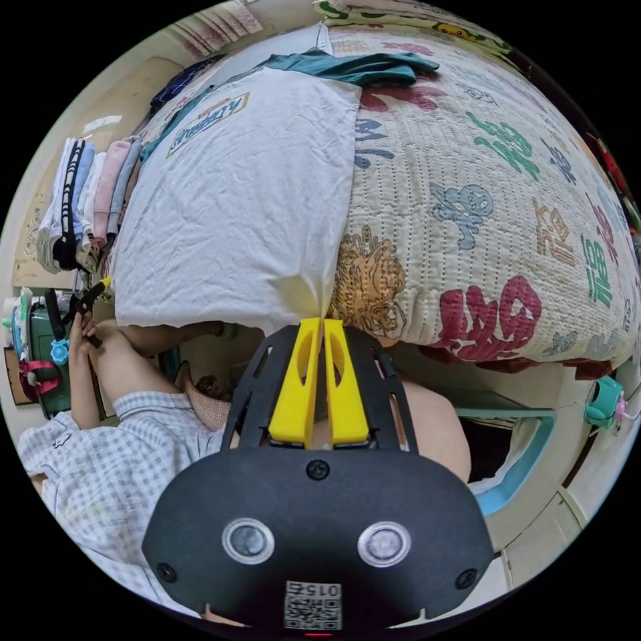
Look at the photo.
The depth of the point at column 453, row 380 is 538 mm.
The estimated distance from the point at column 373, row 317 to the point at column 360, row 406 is 108 mm.
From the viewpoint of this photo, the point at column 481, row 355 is 153 mm away.
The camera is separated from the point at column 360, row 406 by 67 mm.
